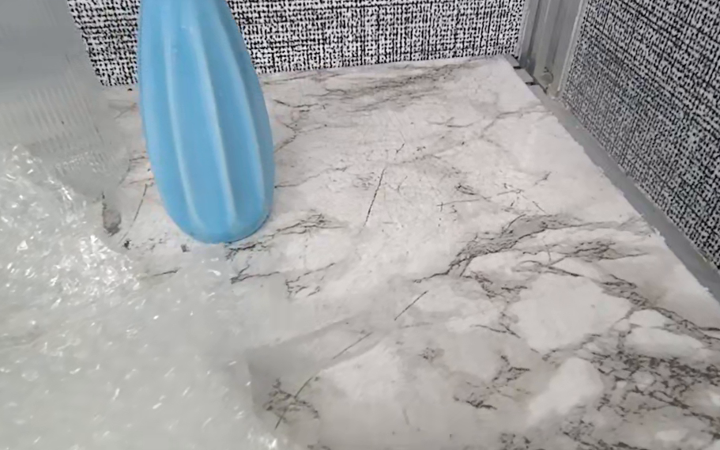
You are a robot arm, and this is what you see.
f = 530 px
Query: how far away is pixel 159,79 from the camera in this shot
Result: 23.1 centimetres
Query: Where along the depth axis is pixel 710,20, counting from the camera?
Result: 34.0 centimetres
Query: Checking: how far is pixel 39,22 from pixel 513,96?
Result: 31.3 centimetres
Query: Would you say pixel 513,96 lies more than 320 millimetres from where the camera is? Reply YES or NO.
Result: YES
